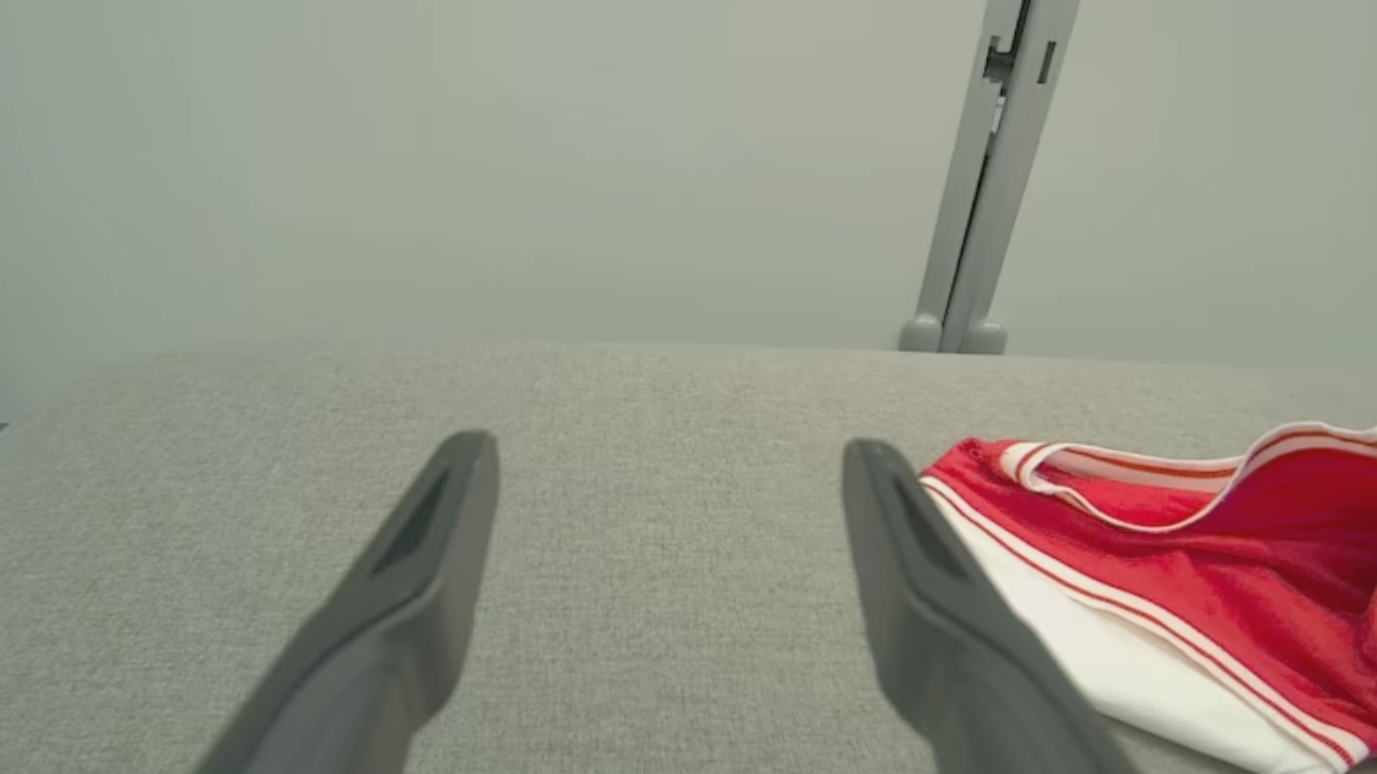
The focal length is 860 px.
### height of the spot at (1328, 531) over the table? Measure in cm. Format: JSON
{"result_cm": 3.0}

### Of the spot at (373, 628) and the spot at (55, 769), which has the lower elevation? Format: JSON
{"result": "spot at (55, 769)"}

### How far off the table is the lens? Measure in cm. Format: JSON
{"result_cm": 22.2}

